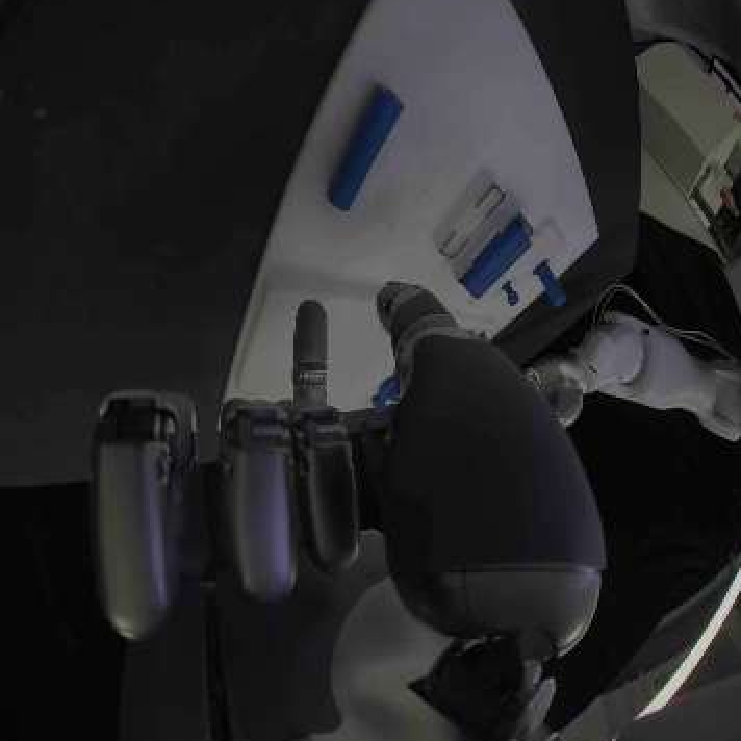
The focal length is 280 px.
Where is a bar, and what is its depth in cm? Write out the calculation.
Pixel: (365, 146)
Endpoints: (335, 205), (391, 91)
Size in pixels = √((391 − 335)² + (205 − 91)²) = 127 px
Physical size ≈ 5.0 cm
Distance = focal length × physical size / size in pixels = 280 × 5.0 / 127 = 11.0 cm
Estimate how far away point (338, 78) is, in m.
0.092
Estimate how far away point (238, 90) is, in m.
0.085
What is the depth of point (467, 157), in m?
0.144
